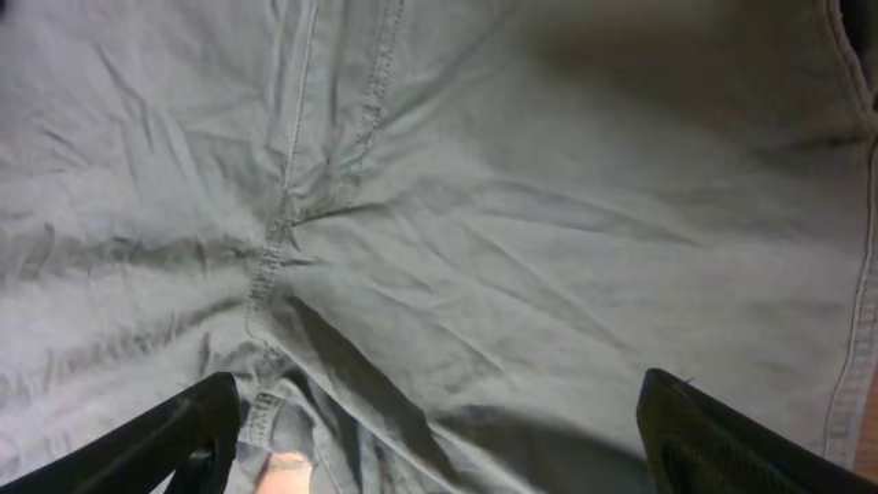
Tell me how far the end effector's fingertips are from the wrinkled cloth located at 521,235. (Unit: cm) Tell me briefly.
About 14 centimetres.

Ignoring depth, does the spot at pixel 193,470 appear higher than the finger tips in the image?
No.

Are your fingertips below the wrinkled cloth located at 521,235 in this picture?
Yes.

